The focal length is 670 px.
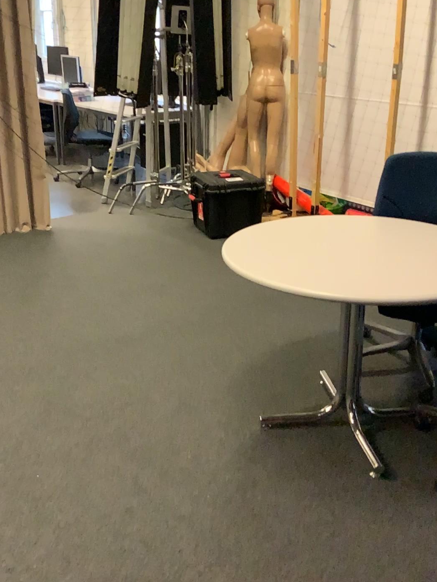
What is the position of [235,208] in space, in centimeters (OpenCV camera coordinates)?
(12, -60, 485)

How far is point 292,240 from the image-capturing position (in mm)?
2514

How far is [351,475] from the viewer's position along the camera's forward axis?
2.41 metres

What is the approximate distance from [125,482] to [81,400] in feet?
1.94

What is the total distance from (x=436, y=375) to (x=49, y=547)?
187 centimetres

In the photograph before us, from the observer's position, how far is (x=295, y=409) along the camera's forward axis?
9.31 ft

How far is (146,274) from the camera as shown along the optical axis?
4.22 meters

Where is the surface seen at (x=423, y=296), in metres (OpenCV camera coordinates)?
(0.62, 0.02, 2.04)

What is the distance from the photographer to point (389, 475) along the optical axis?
7.92 feet

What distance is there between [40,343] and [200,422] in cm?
105

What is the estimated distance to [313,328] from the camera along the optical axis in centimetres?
356

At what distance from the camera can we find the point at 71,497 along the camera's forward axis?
89.2 inches

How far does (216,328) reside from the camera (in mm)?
3536

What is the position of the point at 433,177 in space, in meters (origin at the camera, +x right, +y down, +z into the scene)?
(0.99, -0.52, 3.07)

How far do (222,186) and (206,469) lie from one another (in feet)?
9.26

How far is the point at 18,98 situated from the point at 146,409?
2990mm

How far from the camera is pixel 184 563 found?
2014mm

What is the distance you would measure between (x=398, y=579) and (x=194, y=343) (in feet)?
5.31
